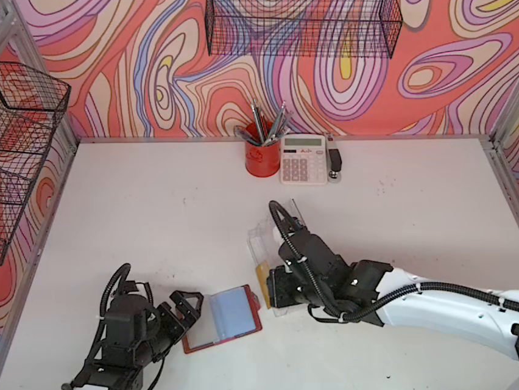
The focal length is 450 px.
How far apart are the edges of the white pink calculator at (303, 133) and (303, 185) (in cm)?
16.6
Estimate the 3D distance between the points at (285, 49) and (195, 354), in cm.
72.2
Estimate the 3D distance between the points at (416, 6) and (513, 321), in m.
0.767
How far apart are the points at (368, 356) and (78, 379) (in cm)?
52.0
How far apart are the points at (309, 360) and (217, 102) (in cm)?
68.5
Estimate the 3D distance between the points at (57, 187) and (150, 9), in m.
0.526
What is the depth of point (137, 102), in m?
1.187
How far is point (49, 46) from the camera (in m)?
1.042
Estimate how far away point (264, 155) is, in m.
1.106
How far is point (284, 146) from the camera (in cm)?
118.1
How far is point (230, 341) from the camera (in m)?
0.880
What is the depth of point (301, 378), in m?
0.844
